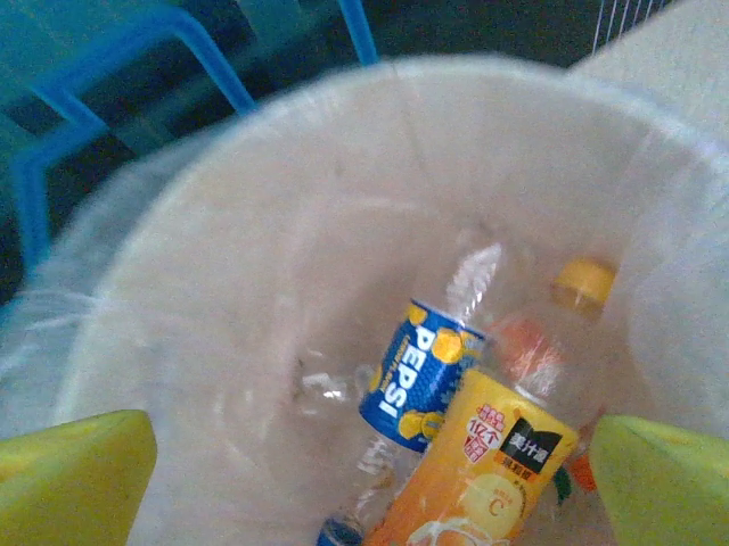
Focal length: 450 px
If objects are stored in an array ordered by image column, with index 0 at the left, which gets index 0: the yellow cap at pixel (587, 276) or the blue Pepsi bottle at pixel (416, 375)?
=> the blue Pepsi bottle
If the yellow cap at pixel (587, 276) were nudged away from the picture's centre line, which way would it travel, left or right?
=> right
